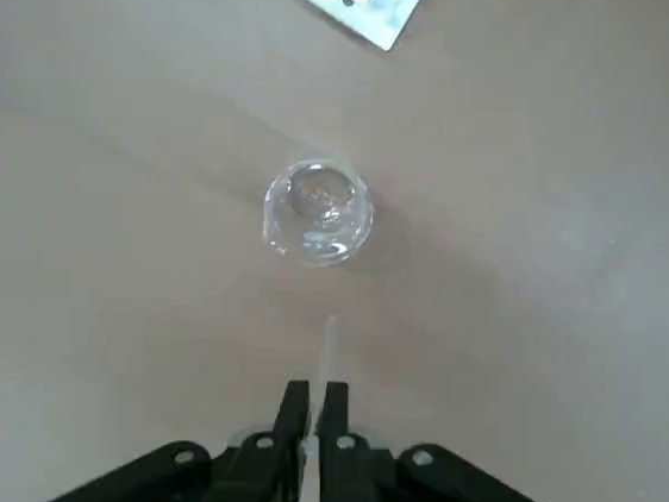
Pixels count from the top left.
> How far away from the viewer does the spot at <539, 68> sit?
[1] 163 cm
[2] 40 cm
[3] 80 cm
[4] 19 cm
[2] 40 cm
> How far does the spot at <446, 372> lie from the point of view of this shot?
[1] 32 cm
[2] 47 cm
[2] 47 cm
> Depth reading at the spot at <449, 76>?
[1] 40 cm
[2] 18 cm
[1] 40 cm
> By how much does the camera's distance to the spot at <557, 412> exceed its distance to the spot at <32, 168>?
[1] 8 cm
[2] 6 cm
[1] 8 cm
